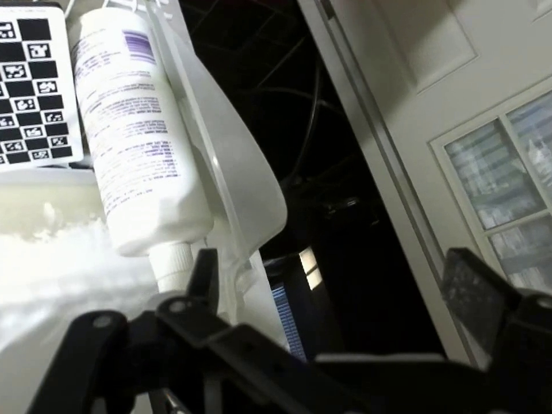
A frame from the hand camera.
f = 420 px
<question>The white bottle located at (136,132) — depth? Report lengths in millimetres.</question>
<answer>Close to 316 millimetres.</answer>
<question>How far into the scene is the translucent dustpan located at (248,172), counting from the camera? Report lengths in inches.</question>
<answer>Maybe 12 inches.</answer>
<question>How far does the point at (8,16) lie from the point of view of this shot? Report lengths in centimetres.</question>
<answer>I'd say 28 centimetres.</answer>
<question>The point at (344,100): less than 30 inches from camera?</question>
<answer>no</answer>
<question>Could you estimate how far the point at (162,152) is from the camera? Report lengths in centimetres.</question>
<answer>Close to 32 centimetres.</answer>
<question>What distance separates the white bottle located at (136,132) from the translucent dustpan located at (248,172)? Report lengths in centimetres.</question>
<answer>That's roughly 9 centimetres.</answer>
